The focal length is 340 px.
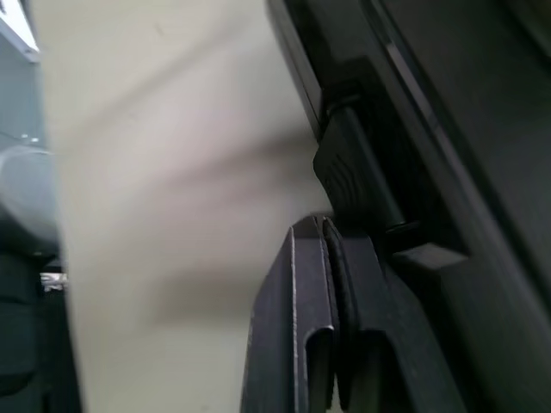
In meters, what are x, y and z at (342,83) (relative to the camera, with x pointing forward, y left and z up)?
(0.083, -0.017, 0.030)

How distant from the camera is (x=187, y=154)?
0.116 meters

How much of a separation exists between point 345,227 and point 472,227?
28 millimetres

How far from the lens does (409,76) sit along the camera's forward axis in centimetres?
6.9

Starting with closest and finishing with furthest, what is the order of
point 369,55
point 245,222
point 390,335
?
point 390,335, point 369,55, point 245,222

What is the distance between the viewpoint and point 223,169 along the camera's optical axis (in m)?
0.111

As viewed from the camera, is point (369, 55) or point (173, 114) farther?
point (173, 114)

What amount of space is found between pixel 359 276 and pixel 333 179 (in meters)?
0.034

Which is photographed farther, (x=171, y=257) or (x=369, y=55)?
(x=171, y=257)

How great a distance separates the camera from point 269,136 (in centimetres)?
11.2

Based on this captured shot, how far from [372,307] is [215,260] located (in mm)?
53

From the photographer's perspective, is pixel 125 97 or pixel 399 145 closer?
pixel 399 145

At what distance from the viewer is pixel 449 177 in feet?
0.209

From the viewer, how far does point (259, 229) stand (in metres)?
0.102

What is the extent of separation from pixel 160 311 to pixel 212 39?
0.103 metres

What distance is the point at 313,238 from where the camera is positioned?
76mm

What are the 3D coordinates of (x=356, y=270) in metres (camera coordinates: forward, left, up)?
(0.067, -0.017, -0.013)

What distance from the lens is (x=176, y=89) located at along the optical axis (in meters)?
0.127

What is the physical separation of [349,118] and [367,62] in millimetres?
13

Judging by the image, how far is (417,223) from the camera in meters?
0.071

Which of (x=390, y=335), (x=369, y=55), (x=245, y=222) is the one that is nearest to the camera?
(x=390, y=335)

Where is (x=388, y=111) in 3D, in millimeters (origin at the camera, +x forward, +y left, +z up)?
(74, -26, 21)

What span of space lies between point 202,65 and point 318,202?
0.234 ft
